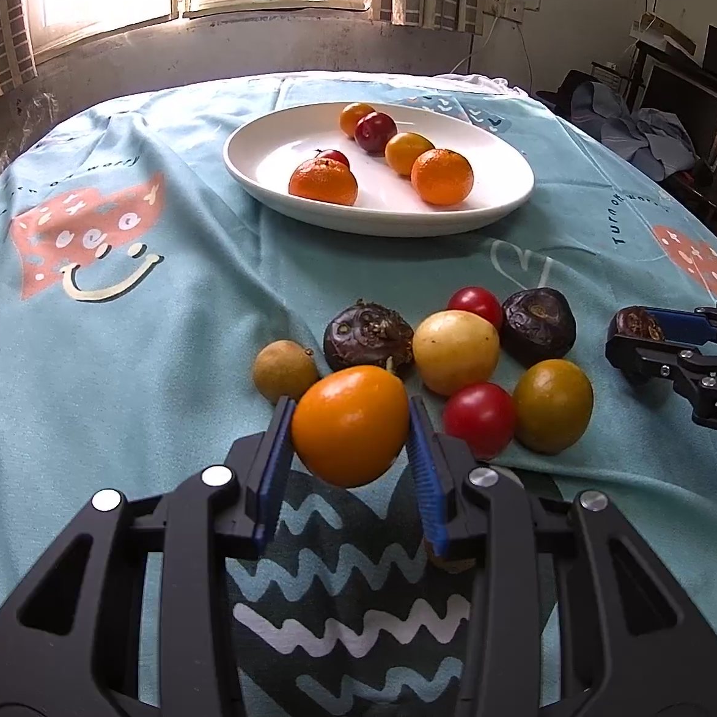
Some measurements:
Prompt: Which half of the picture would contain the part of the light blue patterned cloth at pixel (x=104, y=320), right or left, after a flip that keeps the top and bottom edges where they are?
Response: right

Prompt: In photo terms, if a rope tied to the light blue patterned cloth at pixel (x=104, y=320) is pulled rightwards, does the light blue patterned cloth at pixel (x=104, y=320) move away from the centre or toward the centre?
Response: toward the centre

